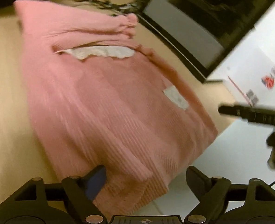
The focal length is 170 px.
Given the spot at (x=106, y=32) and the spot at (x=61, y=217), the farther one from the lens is the spot at (x=106, y=32).
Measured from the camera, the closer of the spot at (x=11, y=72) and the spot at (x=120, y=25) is the spot at (x=11, y=72).
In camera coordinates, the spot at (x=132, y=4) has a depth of 0.58 m.
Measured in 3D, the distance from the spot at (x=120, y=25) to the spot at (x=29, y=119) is 0.26 m.
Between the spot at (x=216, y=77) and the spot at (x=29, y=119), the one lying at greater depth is the spot at (x=216, y=77).
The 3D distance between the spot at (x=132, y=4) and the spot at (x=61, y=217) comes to 0.69 m.
